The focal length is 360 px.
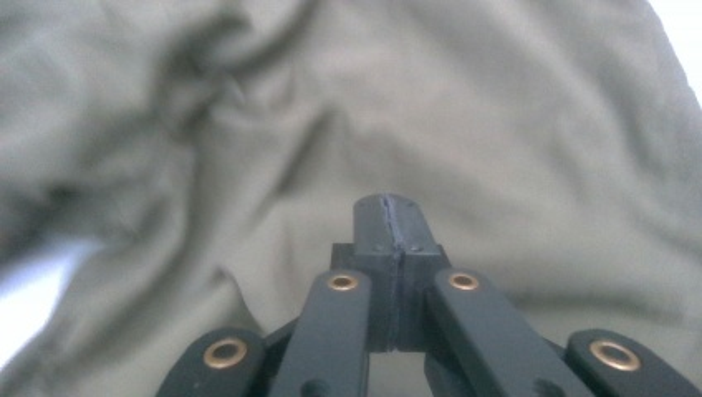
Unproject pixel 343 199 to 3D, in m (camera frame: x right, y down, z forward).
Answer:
(-0.003, 0.000, 0.177)

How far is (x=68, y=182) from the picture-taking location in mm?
171

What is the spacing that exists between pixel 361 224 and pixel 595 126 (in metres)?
0.176

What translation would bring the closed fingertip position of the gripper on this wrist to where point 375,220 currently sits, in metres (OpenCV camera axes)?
(-0.003, -0.001, -0.019)

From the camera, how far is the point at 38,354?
14.5 cm

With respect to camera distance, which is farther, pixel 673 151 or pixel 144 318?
pixel 673 151

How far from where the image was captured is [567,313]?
0.520 ft

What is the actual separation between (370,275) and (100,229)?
14.9cm

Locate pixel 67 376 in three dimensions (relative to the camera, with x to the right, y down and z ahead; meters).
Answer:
(-0.113, 0.071, 0.142)

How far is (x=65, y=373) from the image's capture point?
143 millimetres

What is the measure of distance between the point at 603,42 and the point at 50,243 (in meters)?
0.321

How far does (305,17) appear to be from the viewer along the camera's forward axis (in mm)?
220

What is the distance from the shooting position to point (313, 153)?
7.26 inches

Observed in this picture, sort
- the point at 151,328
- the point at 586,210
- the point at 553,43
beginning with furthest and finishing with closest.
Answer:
the point at 553,43, the point at 586,210, the point at 151,328

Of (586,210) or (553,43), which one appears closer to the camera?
(586,210)

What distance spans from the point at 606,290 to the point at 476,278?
132 mm

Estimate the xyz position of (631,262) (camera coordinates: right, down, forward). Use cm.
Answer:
(13.2, 3.0, 16.8)

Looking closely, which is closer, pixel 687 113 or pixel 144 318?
pixel 144 318

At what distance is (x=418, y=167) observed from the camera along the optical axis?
184 millimetres

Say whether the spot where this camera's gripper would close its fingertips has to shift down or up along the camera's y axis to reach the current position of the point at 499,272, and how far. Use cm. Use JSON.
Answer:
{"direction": "down", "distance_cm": 2.7}

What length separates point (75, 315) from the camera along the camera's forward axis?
14.8 cm

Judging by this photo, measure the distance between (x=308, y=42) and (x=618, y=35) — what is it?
0.629 ft

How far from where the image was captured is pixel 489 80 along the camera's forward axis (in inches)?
8.14

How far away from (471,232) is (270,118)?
0.117m

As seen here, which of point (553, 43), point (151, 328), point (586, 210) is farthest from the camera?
point (553, 43)

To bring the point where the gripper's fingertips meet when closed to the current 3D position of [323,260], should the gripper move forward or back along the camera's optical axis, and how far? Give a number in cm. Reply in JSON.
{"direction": "forward", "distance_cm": 5.1}

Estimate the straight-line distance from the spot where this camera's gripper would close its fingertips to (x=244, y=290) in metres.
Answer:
0.075
